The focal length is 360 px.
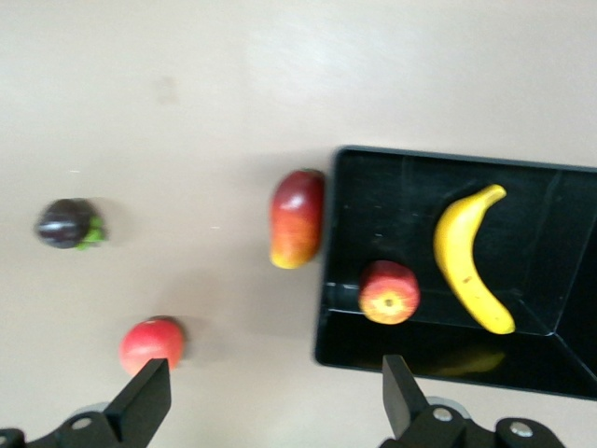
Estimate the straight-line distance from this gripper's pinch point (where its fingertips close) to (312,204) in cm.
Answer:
24.5

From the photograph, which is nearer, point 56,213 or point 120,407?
point 120,407

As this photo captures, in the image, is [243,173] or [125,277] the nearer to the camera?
[243,173]

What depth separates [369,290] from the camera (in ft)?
1.34

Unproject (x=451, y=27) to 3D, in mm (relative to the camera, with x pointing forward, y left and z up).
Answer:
(370, -154, 207)

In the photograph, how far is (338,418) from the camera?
551mm

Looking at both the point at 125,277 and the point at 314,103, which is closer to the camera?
the point at 314,103

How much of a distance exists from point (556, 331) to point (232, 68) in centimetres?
51.5

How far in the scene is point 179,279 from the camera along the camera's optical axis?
49.6cm

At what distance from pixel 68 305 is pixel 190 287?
0.20 m

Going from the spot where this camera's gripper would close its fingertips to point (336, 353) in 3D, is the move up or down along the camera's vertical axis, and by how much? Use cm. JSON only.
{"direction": "down", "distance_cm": 8.2}

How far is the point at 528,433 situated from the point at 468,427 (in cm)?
1.5

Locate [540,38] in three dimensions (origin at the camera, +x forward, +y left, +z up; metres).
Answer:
(0.365, -0.243, 0.193)

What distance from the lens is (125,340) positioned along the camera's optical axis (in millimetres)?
478

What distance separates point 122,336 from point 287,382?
10.10 inches

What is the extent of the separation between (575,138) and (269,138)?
0.34 meters

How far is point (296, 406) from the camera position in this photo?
551 millimetres

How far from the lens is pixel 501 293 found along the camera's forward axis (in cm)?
46.1

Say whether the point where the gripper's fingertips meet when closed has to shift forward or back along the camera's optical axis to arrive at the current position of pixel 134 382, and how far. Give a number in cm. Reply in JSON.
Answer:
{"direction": "back", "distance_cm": 3.6}

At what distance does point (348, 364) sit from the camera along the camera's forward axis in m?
0.40

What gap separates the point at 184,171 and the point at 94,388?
40.3 cm

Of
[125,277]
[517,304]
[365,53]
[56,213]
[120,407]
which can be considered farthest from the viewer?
[125,277]

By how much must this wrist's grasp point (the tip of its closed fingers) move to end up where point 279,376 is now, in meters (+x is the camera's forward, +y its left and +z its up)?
(0.371, 0.022, -0.158)

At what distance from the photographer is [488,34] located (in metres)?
0.37

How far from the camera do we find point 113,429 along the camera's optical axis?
4.14 inches

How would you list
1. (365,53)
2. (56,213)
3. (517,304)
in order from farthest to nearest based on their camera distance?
(517,304)
(56,213)
(365,53)

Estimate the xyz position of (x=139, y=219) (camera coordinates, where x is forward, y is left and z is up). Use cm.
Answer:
(47.2, 21.2, 1.1)
